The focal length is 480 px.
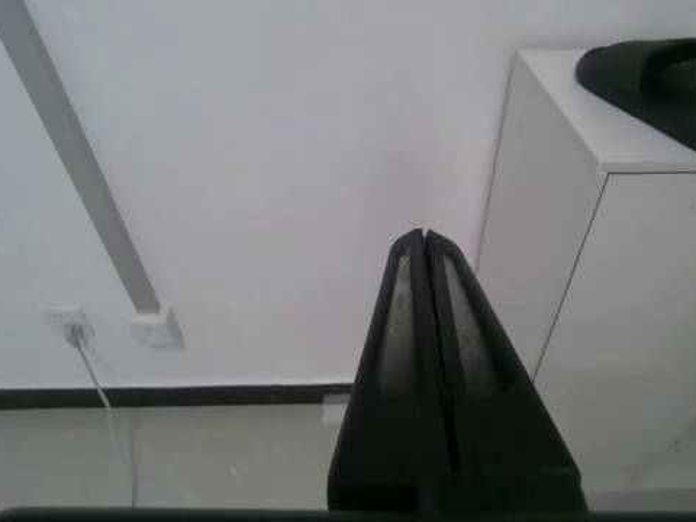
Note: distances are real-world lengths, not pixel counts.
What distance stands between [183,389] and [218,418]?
0.281 ft

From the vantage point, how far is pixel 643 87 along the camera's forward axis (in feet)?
1.13

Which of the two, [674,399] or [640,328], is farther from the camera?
[674,399]

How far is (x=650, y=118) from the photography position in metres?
0.33

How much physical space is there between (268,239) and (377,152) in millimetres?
197

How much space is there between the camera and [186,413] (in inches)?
36.07

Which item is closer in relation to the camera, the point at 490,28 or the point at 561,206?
the point at 561,206

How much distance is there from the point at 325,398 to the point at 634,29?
2.441 ft

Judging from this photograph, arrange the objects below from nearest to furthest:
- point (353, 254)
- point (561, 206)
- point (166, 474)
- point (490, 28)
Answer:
point (561, 206)
point (490, 28)
point (353, 254)
point (166, 474)

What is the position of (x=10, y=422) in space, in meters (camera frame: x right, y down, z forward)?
(-0.632, 0.305, 0.929)

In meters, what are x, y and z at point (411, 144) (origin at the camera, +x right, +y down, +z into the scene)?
(0.075, -0.137, 0.556)

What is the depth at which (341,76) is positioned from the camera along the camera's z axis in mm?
509

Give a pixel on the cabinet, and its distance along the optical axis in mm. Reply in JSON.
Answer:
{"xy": [648, 290], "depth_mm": 366}

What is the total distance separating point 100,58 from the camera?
0.51 m

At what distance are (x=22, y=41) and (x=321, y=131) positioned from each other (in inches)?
11.97

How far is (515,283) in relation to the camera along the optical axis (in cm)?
49.3

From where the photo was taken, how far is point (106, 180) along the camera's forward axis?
603 mm

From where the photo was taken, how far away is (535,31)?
0.47 metres

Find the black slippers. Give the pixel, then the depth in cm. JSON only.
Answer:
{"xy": [677, 87], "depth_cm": 35.5}
